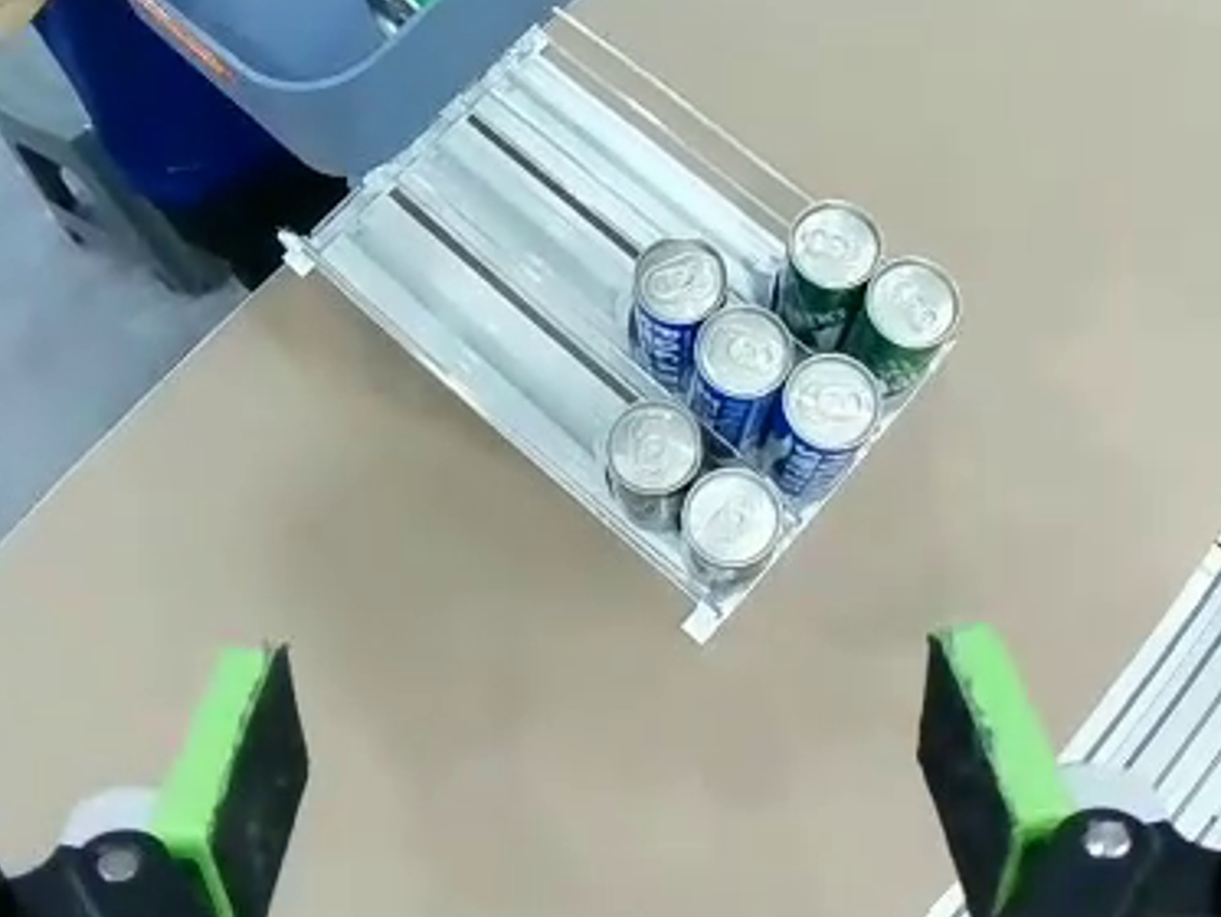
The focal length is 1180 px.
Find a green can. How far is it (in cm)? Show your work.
Location: (905, 329)
Edge pixels: (864, 294), (938, 349)
Span in the image = sqrt((938 - 864)**2 + (349 - 294)**2) = 92 px
True span ~ 4.9 cm
Depth = focal length * true span / span in the image = 1180 * 4.9 / 92 = 62.8 cm
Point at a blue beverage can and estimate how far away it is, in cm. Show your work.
Location: (744, 345)
Edge pixels: (696, 358), (776, 389)
Span in the image = sqrt((776 - 696)**2 + (389 - 358)**2) = 86 px
True span ~ 4.4 cm
Depth = focal length * true span / span in the image = 1180 * 4.4 / 86 = 60.4 cm
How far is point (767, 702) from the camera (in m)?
0.681
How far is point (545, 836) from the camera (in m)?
0.656
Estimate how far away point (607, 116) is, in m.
0.817
